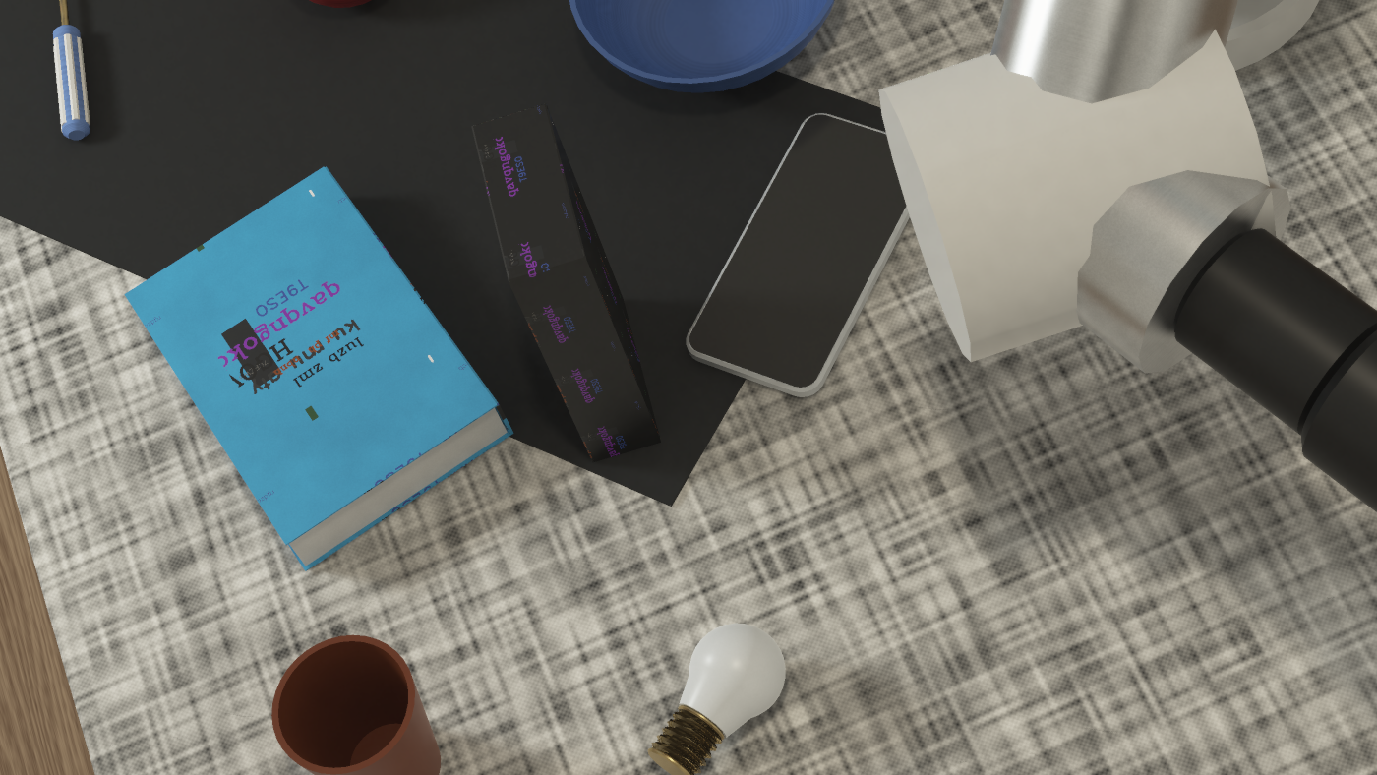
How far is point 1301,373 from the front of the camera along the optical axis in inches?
35.77

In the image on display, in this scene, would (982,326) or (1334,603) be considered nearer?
(982,326)

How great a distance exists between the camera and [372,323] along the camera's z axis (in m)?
1.281

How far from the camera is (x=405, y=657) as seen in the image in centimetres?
122.8

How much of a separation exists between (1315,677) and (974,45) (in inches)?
15.15

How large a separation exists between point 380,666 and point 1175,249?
433 millimetres

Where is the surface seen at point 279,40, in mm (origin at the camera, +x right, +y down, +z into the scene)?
(-225, -191, 1418)

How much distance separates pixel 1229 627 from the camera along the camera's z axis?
116.2 centimetres

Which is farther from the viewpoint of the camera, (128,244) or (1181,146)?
(128,244)

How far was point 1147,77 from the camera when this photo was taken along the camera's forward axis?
0.929 metres

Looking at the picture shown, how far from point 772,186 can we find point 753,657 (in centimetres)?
27.1

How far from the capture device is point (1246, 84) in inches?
51.07

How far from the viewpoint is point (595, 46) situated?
1.317 meters

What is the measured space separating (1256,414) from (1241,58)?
0.195 meters

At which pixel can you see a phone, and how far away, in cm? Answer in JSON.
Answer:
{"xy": [805, 260], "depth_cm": 128.1}

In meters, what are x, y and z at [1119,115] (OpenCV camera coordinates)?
(0.155, -0.098, 0.928)

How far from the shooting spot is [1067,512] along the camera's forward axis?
1203 mm

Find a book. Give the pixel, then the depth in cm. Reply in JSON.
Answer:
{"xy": [318, 367], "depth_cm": 127.5}

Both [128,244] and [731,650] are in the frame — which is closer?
[731,650]
